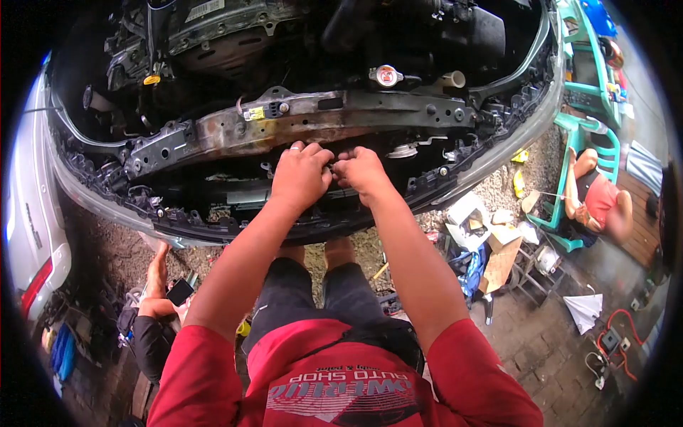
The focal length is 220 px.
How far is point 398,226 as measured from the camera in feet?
1.154

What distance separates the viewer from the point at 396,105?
381 millimetres

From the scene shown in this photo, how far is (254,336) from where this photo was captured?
0.475 metres

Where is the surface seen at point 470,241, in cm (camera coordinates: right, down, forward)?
(94.7, 18.9, 142.7)

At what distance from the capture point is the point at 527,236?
4.610ft

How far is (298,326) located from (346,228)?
265 millimetres

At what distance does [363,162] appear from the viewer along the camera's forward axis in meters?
0.377

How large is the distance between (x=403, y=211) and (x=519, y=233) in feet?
5.656

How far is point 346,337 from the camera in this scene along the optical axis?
1.195ft

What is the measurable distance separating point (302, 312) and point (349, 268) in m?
0.255

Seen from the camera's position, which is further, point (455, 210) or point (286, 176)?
point (455, 210)

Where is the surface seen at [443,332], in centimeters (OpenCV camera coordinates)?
(14.8, 17.3, 26.7)

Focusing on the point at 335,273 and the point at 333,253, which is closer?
the point at 335,273

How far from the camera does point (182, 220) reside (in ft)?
1.276

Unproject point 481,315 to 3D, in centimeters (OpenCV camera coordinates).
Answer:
(122.7, 88.4, 152.3)

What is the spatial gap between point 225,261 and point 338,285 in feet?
1.525

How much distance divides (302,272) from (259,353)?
0.317 m

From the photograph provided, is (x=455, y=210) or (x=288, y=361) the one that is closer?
(x=288, y=361)

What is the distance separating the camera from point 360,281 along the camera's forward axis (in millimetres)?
705

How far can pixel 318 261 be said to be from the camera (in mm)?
1384

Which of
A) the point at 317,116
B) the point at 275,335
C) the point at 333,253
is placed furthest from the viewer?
the point at 333,253

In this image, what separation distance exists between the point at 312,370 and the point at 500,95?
0.713 m

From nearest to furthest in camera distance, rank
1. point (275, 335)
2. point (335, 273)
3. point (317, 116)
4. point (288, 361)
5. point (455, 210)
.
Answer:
point (288, 361), point (317, 116), point (275, 335), point (335, 273), point (455, 210)
